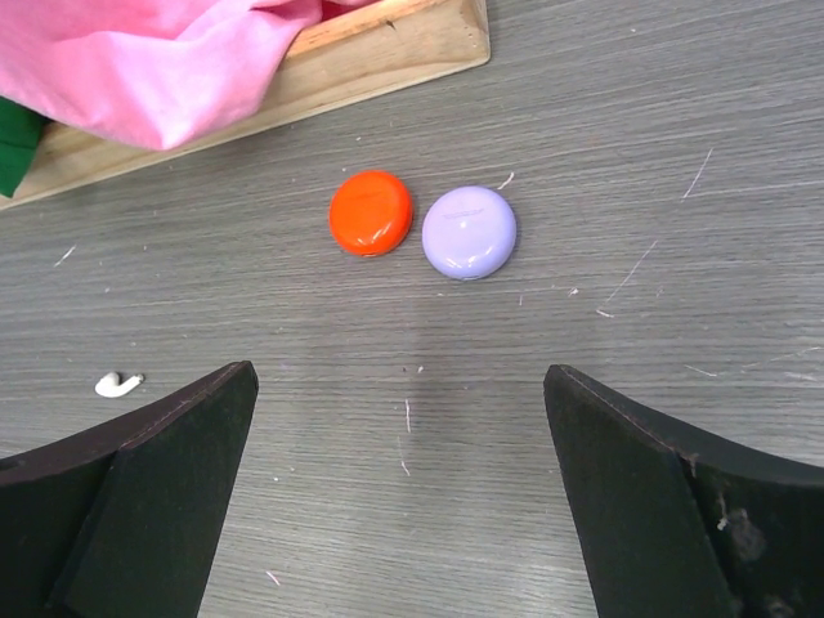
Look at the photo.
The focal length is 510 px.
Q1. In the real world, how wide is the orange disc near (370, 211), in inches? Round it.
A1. 2in

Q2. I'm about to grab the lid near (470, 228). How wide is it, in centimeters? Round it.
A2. 5cm

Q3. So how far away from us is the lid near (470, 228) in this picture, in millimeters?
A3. 253mm

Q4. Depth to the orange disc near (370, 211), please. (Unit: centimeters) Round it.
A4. 28cm

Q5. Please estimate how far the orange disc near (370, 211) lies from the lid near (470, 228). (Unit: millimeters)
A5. 58mm

